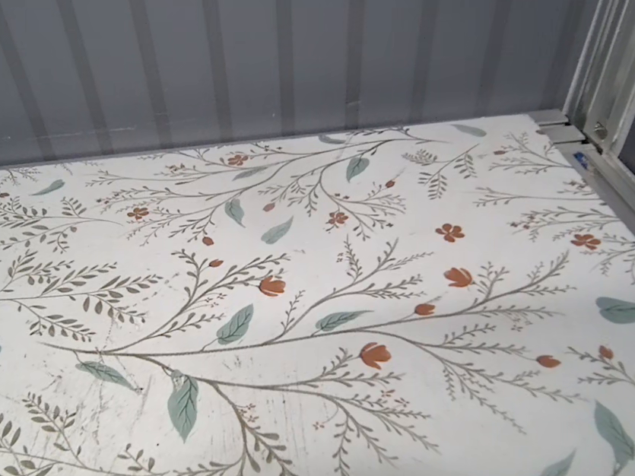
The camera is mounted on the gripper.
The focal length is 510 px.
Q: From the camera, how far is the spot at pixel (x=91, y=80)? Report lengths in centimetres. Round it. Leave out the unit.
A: 43
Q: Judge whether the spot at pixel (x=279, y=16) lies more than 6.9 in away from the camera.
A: yes
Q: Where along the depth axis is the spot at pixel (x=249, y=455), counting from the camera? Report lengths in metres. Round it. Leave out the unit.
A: 0.22
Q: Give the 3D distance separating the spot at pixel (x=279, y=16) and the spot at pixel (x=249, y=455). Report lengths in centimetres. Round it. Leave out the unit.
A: 33
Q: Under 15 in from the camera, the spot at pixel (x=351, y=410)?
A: yes
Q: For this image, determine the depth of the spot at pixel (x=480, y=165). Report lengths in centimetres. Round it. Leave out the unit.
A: 40
